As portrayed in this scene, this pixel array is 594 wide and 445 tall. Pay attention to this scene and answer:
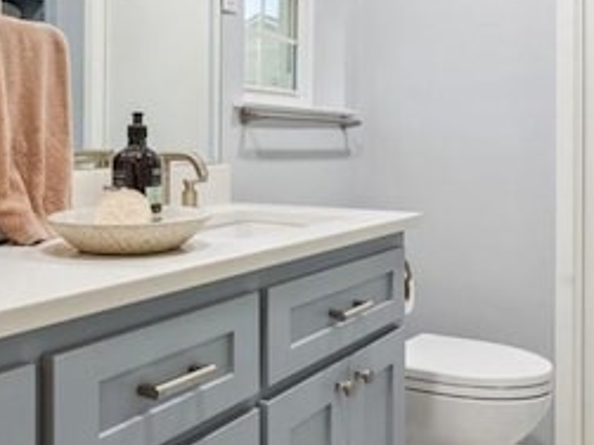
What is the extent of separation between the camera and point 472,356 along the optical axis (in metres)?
2.10

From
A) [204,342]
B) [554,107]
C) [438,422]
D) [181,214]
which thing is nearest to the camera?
[204,342]

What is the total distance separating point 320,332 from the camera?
1.35 meters

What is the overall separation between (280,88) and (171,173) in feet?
2.42

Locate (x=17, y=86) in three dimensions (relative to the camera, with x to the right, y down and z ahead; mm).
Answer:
(-490, -243, 1311)

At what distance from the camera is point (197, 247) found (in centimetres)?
122

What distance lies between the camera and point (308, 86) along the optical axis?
259cm

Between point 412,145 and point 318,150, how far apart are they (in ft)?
1.21

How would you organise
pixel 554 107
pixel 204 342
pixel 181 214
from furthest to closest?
pixel 554 107, pixel 181 214, pixel 204 342

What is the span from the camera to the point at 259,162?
2169 millimetres

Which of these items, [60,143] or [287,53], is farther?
[287,53]

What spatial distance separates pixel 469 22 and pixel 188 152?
1.13 m

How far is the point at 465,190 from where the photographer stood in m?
2.50

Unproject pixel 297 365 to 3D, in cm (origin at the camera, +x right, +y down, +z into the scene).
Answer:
(0, 23, 128)

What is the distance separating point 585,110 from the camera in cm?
229

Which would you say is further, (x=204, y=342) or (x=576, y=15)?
(x=576, y=15)

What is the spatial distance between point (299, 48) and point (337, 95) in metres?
0.21

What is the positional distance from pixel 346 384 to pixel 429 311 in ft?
4.11

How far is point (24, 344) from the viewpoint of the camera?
2.71ft

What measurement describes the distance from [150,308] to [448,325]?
1.76 meters

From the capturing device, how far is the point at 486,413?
1.89 m

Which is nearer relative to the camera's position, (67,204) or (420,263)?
(67,204)

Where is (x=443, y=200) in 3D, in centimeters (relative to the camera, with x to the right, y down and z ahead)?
(51, -8, 254)
